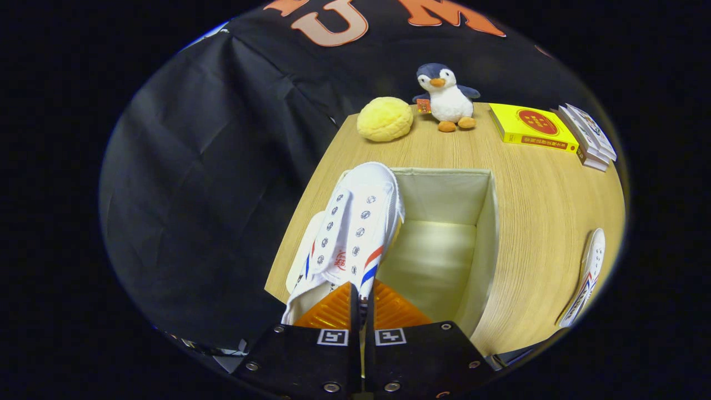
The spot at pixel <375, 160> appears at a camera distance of 48 cm.
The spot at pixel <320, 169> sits 58 cm from the camera.
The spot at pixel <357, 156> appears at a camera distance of 53 cm.
